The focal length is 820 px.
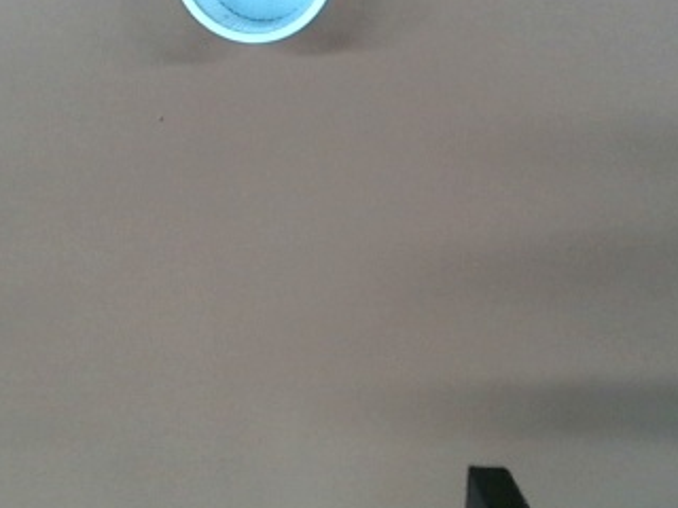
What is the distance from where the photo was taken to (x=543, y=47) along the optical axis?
55.1 centimetres

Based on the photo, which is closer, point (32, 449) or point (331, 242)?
point (331, 242)

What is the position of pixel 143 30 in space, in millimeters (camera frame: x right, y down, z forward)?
(-132, -151, 537)

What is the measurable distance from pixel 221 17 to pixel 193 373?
0.28 meters

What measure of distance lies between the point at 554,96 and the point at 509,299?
15.0 cm

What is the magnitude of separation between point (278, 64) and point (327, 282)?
16.1 centimetres

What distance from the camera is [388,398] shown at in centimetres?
63.4

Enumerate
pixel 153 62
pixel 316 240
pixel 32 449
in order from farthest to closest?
pixel 32 449, pixel 316 240, pixel 153 62

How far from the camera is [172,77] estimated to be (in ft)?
1.80

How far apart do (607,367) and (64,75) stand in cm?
44.7

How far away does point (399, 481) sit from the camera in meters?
0.66

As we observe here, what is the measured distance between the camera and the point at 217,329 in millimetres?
611

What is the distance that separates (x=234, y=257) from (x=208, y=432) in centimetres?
14.5

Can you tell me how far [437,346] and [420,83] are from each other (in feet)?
0.64

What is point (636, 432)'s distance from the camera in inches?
25.61

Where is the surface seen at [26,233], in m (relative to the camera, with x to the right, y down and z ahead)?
(-0.226, -0.014, 0.581)

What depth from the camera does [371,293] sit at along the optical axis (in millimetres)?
605

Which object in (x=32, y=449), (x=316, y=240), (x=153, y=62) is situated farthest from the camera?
(x=32, y=449)

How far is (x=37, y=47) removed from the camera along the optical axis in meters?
0.54

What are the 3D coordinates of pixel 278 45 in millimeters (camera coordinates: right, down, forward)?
(-41, -141, 544)

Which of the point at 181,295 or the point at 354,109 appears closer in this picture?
the point at 354,109

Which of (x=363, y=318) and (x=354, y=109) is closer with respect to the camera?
(x=354, y=109)

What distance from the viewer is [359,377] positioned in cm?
62.8
